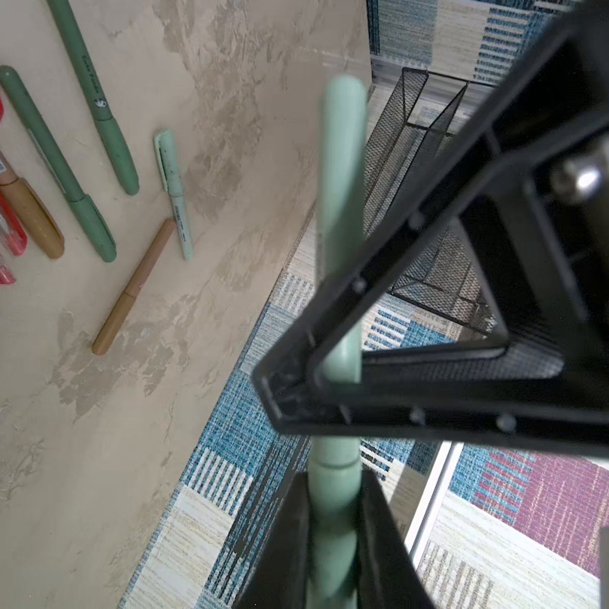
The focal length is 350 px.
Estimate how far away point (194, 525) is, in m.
0.603
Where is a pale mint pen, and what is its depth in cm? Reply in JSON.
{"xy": [163, 140], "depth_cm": 30.2}
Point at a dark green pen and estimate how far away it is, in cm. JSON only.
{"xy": [81, 204], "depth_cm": 25.7}
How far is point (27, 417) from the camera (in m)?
0.293
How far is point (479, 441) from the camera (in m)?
0.061
